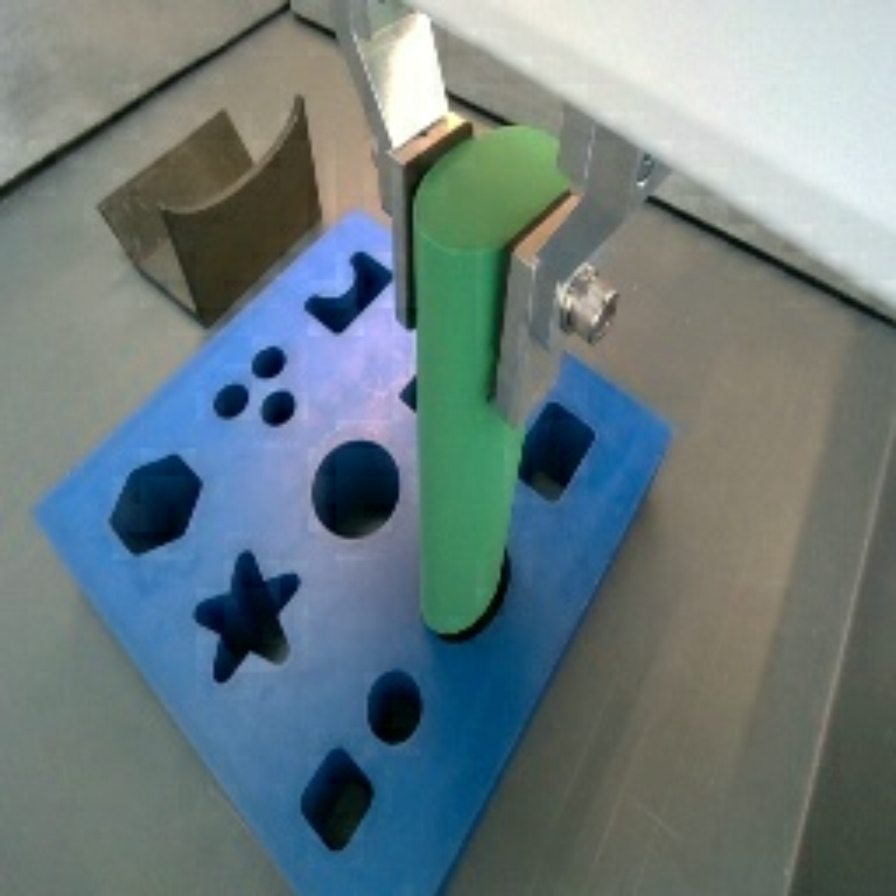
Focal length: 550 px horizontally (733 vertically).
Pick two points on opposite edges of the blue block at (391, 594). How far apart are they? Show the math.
Physical span ≈ 22.9 cm
Edge pixels: (134, 419), (539, 695)
Apparent span = √((539 - 134)² + (695 - 419)²) = 490 px
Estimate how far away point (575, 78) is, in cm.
7.7
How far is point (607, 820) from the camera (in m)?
0.25
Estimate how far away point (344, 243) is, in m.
0.35
